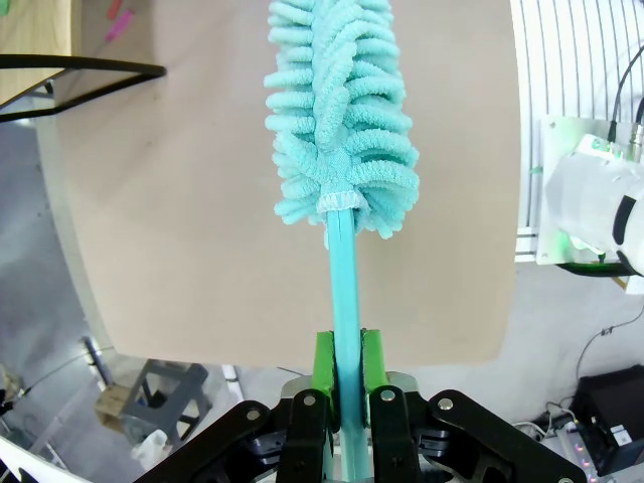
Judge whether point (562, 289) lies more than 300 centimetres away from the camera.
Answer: no
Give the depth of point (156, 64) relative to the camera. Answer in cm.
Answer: 36.3 centimetres
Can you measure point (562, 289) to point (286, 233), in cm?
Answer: 137.7 centimetres
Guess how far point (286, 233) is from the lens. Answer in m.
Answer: 0.420 metres
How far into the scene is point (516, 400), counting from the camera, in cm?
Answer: 152.5 centimetres
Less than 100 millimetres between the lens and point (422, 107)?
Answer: no
